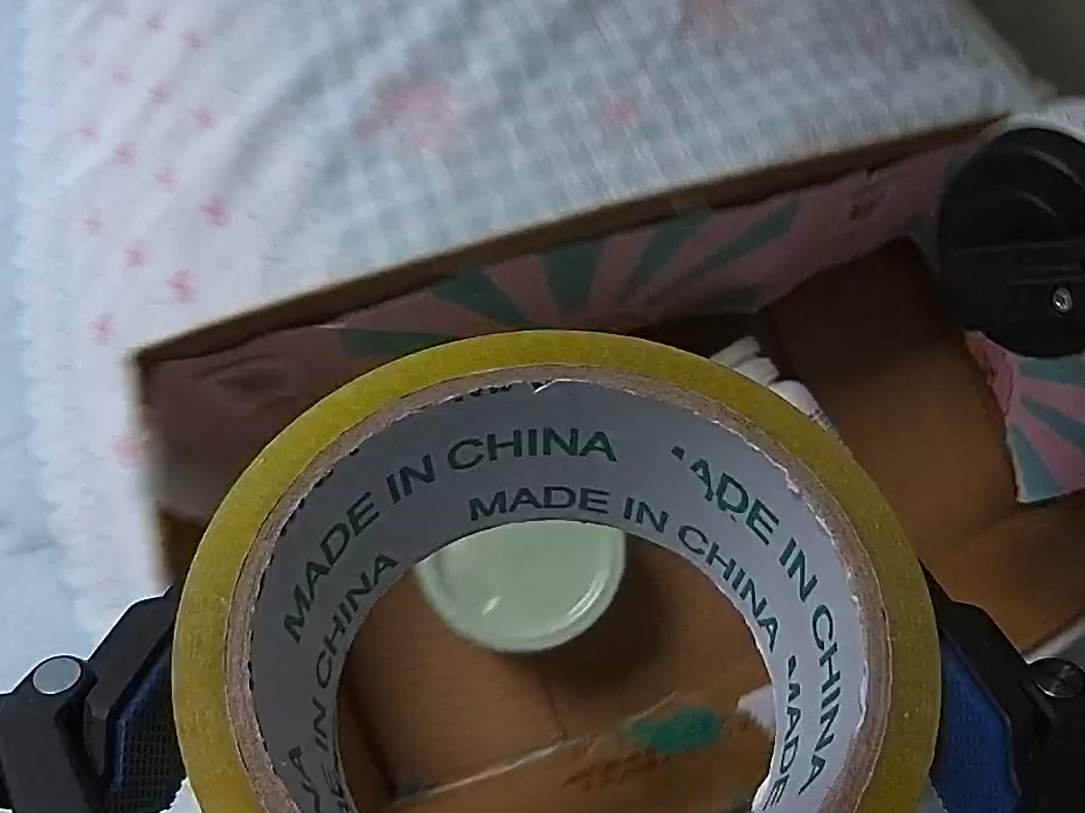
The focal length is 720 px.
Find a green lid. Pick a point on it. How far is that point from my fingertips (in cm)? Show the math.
Where the fingertips would meet: pixel (557, 518), depth ≈ 13.1 cm
Green lid: pixel (522, 592), depth ≈ 22.4 cm
Forward = object depth - fingertip depth = 22.4 - 13.1 = 9.3 cm
Right of the fingertips ≈ -1.2 cm
Down from the fingertips ≈ 5.1 cm
Straight-line distance = sqrt(forward^2 + right^2 + down^2) = sqrt(9.3^2 + (-1.2)^2 + 5.1^2) = 10.7 cm
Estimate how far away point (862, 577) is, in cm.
8.5
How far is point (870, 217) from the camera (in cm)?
26.0
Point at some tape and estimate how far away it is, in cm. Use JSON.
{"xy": [557, 686], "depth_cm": 25.1}
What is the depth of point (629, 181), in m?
0.320
